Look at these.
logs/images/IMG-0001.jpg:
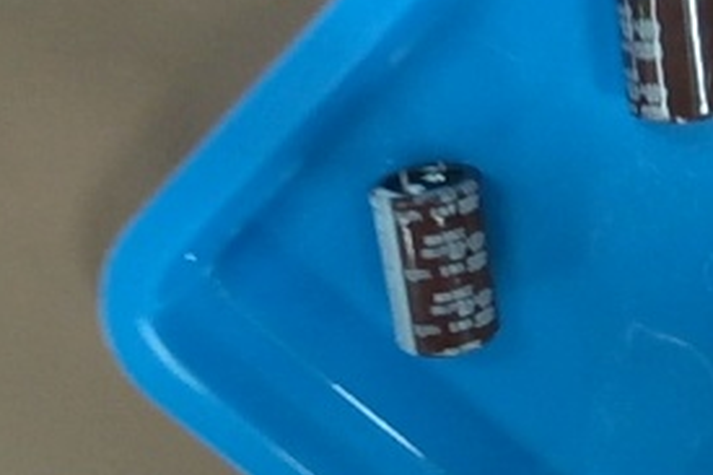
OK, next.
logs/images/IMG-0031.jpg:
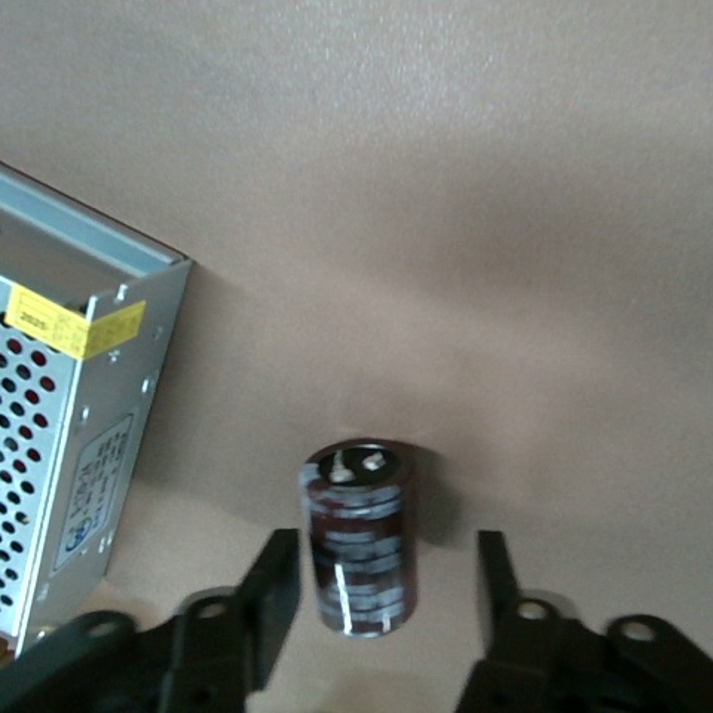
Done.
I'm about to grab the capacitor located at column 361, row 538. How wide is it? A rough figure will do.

3 cm

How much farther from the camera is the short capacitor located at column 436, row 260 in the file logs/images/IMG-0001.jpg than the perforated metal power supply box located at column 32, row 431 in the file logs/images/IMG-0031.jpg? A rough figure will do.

13 cm

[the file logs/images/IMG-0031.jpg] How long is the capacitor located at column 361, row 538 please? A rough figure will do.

5 cm

